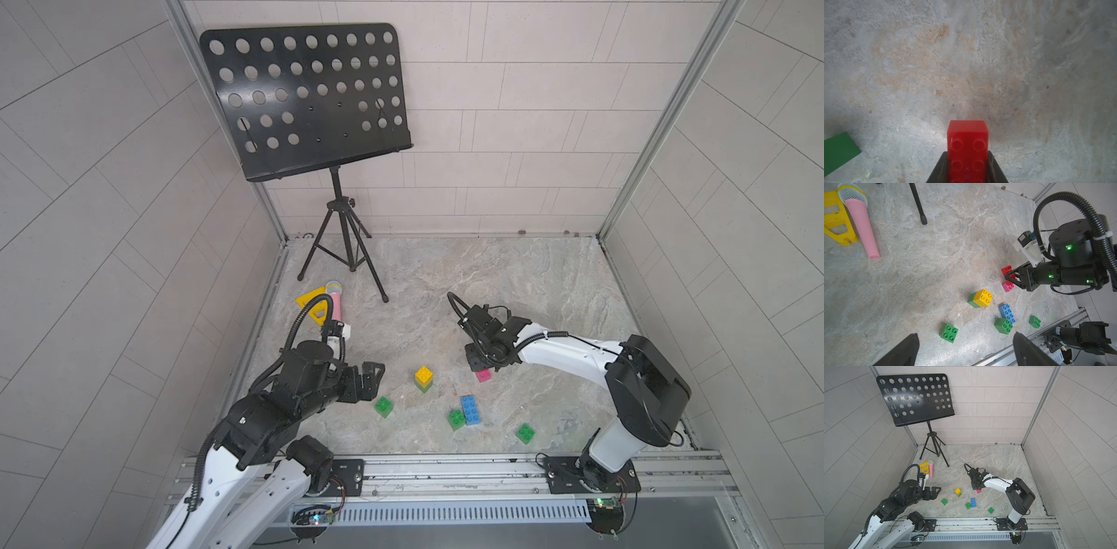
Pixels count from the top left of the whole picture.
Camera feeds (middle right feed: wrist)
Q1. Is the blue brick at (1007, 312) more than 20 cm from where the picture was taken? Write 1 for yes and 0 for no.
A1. 1

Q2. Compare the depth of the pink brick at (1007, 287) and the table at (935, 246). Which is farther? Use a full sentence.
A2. Depth comparison of the pink brick at (1007, 287) and the table at (935, 246): the farther is the pink brick.

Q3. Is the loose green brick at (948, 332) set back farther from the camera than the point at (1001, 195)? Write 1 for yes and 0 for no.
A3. 0

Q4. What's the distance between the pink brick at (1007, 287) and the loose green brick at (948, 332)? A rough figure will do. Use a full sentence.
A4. The distance separating the pink brick at (1007, 287) and the loose green brick at (948, 332) is roughly 25 cm.

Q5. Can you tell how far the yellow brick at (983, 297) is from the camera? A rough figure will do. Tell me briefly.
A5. The yellow brick at (983, 297) sits 26 cm from the camera.

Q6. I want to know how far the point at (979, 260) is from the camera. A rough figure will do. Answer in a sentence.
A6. The camera's distance to the point at (979, 260) comes out to 38 cm.

